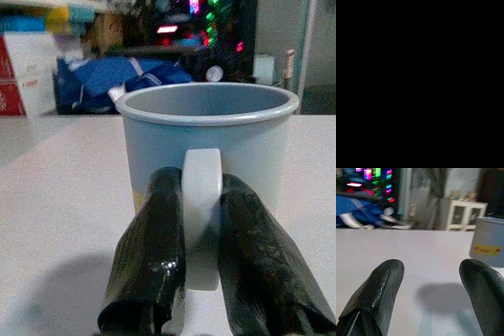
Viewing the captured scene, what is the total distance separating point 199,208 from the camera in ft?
0.254

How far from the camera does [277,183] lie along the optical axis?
0.130 m

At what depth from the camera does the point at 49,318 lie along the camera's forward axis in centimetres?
19.1

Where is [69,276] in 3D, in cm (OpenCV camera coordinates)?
(-7.7, 8.4, 22.3)

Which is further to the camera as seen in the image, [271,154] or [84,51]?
[84,51]

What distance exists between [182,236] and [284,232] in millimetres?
24

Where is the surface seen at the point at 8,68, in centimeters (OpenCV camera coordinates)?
(-37.4, -23.3, 66.5)

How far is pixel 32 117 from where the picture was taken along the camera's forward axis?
71.6cm

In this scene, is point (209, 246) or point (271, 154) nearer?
point (209, 246)

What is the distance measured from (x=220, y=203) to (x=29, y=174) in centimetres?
39.6

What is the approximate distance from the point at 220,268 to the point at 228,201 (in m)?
0.018

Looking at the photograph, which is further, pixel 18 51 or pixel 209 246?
pixel 18 51

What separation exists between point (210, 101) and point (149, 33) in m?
0.977

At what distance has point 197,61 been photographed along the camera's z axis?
852 mm

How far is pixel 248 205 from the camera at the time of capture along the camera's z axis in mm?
70

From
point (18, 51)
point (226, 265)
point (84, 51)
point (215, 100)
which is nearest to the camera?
point (226, 265)

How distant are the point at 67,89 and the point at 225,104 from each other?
681mm

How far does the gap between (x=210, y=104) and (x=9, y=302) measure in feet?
0.655

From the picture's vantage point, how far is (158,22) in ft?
3.300

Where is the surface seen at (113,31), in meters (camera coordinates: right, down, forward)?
(-0.194, -0.487, 1.009)

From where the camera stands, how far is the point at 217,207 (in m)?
0.077

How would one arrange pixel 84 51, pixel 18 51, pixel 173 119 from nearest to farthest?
pixel 173 119 → pixel 18 51 → pixel 84 51

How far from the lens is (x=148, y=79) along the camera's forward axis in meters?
0.718
